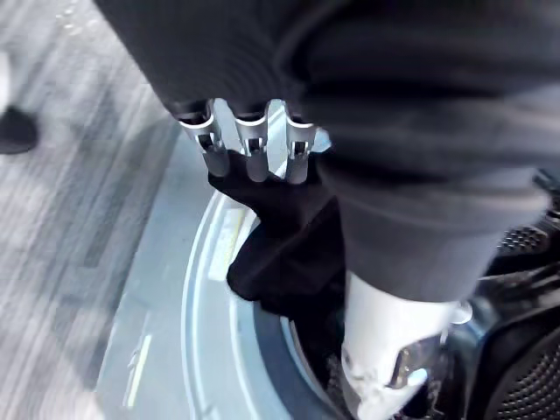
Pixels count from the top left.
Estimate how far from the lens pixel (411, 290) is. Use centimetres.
approx. 6.9 centimetres
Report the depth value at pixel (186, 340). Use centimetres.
approx. 27.6 centimetres
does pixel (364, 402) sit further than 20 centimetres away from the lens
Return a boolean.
false
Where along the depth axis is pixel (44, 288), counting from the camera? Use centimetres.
approx. 38.4 centimetres
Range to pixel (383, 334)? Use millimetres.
approx. 94 millimetres
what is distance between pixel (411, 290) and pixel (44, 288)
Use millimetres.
approx. 504 millimetres
